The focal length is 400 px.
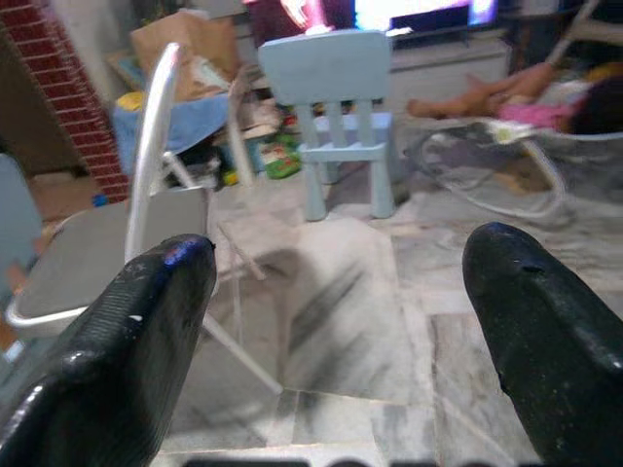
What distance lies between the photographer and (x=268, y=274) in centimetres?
122.6

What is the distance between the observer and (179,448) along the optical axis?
2.807 ft

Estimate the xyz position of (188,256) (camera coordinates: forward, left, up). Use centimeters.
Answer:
(8.0, 2.5, -0.5)

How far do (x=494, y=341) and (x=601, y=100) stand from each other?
1215 millimetres

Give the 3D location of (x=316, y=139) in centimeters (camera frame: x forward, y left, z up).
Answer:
(121.7, -0.5, 28.8)

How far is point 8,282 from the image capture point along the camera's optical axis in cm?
72.9

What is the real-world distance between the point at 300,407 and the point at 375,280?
1.347 feet

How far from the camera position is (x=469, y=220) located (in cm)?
126.6

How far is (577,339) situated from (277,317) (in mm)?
1054

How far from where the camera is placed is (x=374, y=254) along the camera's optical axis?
3.994ft

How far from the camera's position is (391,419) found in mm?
831

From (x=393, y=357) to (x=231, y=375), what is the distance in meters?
0.395

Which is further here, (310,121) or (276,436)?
(310,121)

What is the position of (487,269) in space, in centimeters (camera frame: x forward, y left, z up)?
(8.7, -3.7, -0.8)

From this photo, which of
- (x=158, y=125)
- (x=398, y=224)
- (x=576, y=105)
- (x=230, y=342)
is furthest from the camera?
(x=398, y=224)

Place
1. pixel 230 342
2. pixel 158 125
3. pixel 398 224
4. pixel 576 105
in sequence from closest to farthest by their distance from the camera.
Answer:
pixel 158 125
pixel 230 342
pixel 576 105
pixel 398 224

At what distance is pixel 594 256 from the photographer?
42.11 inches

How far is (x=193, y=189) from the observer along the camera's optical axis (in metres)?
0.948

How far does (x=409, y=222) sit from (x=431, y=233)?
0.090 meters

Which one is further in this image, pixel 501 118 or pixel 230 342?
pixel 501 118

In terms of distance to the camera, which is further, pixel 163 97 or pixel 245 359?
pixel 245 359

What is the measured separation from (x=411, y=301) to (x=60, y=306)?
31.11 inches

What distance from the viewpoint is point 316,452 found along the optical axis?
0.804 metres
